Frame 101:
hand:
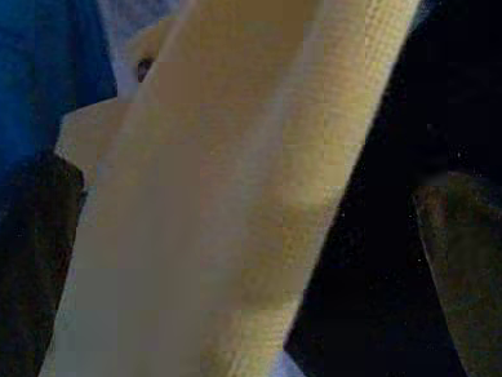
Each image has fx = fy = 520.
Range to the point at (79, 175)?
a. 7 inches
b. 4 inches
b

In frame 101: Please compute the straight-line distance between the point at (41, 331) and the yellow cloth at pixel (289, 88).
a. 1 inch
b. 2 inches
b

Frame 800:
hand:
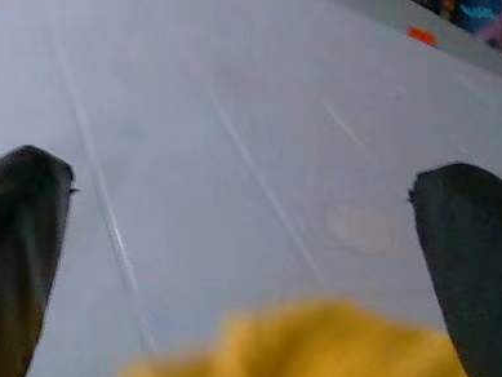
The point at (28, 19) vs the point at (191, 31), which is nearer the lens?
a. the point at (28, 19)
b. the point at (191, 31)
a

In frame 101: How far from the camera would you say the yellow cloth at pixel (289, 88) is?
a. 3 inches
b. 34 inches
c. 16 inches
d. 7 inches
a

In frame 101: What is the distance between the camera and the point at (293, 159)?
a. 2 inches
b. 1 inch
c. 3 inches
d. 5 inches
c

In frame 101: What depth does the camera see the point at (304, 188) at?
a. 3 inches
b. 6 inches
a

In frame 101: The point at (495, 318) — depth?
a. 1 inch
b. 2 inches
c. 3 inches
c

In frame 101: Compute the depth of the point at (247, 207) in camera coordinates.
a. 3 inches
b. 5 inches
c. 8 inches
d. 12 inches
a

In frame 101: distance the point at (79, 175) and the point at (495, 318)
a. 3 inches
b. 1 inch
a

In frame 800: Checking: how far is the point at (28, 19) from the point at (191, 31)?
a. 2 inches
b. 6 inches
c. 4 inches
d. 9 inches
b

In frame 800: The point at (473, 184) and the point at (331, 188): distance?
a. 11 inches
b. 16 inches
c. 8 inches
a

